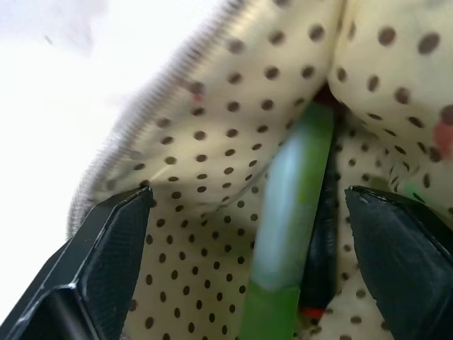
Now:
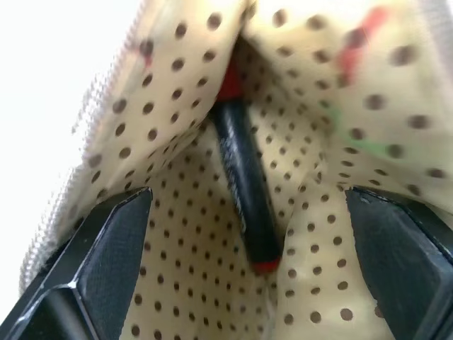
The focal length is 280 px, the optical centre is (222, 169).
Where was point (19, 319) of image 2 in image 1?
on the gripper
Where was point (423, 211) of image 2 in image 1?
on the gripper
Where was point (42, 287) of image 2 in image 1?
on the gripper
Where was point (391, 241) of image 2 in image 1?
on the gripper
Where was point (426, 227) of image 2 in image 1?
on the gripper
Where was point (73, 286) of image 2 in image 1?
on the gripper
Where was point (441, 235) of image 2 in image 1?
on the gripper
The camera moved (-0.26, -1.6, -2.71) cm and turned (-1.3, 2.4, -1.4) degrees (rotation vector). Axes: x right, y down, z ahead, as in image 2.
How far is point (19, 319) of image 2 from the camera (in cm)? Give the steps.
Same point in image 1: it moves with the camera, so can't triangulate
Depth ~ 5.2 cm
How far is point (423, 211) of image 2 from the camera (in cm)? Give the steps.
Same point in image 1: it moves with the camera, so can't triangulate
Depth ~ 6.9 cm
